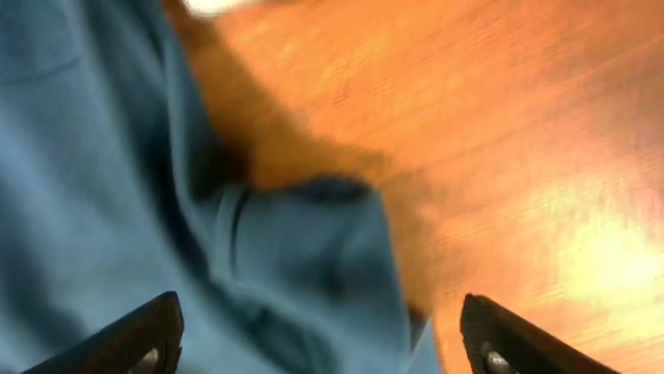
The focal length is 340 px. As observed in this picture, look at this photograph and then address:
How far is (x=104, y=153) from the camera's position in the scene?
0.579 feet

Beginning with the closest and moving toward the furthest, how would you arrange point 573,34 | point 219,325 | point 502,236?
1. point 573,34
2. point 502,236
3. point 219,325

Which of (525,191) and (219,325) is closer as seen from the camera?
(525,191)

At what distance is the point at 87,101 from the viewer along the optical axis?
0.171 metres

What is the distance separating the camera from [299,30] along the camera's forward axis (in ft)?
0.494

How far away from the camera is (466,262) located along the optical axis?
0.539 feet

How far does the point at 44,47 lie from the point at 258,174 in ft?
0.404

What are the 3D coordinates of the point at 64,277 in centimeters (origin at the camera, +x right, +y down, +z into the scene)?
(-16.0, 5.6, 20.2)

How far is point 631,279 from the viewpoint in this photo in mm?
155

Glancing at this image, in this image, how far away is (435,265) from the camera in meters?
0.167

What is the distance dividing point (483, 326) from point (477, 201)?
0.085 m

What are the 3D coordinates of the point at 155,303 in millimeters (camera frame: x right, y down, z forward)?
(-42, 29, 81)

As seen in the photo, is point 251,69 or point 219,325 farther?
point 219,325

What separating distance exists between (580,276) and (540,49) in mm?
107

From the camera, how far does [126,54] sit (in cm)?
15.3

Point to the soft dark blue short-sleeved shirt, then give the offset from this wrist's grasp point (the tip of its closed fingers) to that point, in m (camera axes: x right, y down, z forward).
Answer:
(93, 156), offset (-0.125, -0.051, 0.083)

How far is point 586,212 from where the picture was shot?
15.1 centimetres

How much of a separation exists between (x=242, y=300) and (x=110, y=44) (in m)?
0.140
